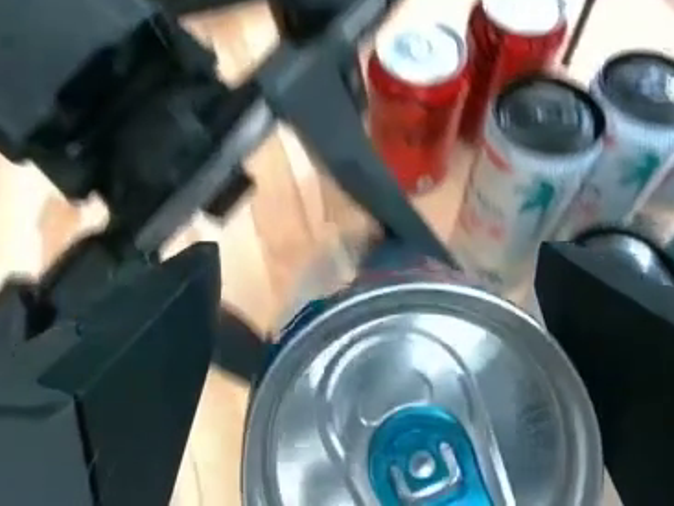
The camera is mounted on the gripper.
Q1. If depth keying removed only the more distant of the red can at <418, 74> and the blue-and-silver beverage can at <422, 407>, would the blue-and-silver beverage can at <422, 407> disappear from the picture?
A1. no

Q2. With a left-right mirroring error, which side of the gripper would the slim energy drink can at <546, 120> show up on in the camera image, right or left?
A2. left

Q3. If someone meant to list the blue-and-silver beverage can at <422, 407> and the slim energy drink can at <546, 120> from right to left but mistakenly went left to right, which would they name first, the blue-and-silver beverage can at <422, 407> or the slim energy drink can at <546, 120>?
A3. the blue-and-silver beverage can

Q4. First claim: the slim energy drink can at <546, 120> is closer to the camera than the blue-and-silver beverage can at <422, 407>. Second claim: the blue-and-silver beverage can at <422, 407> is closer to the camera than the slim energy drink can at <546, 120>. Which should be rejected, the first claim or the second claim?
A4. the first claim

